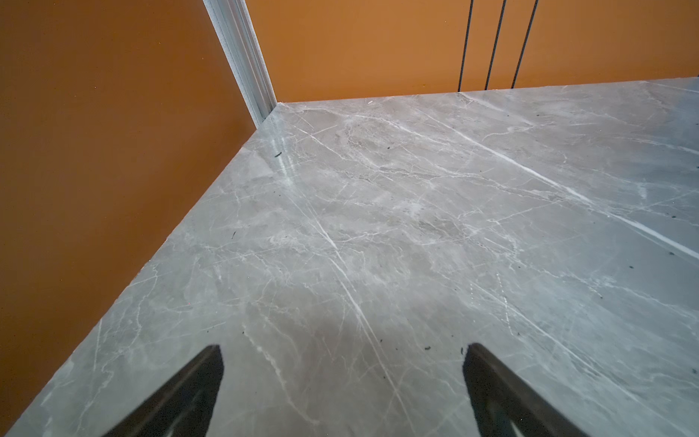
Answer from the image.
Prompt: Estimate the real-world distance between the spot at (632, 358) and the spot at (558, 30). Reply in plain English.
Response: Going straight from the spot at (632, 358) to the spot at (558, 30) covers 362 millimetres.

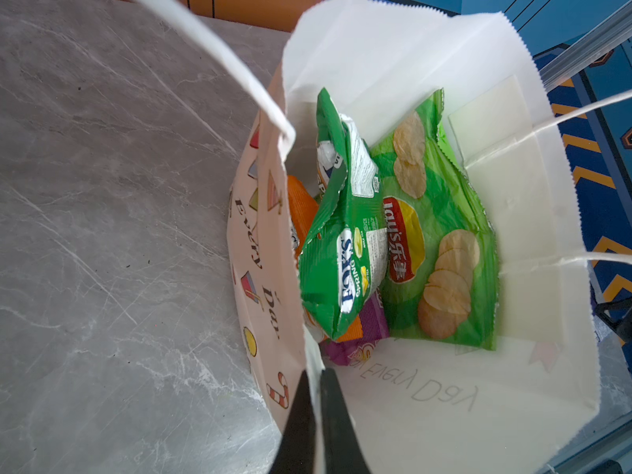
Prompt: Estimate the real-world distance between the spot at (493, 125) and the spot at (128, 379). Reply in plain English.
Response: Going straight from the spot at (493, 125) to the spot at (128, 379) covers 394 millimetres.

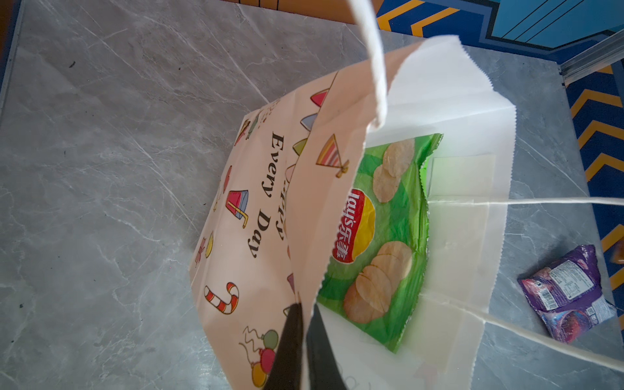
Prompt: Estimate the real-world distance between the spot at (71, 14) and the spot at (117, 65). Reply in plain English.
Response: Going straight from the spot at (71, 14) to the spot at (117, 65) covers 103 millimetres.

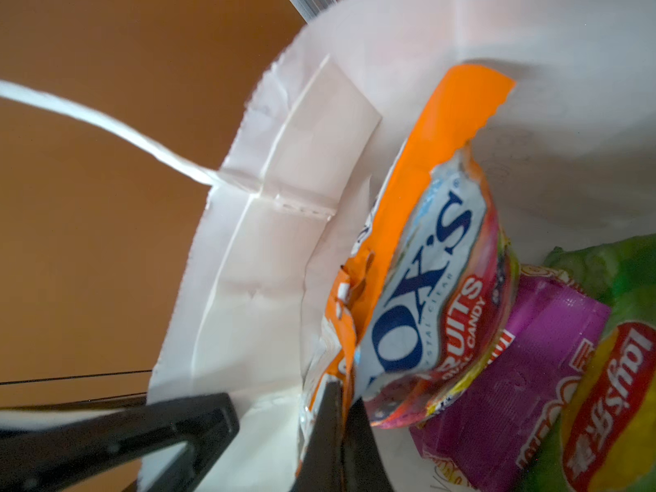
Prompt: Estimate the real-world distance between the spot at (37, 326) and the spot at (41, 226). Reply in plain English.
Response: Going straight from the spot at (37, 326) to the spot at (41, 226) covers 117 millimetres.

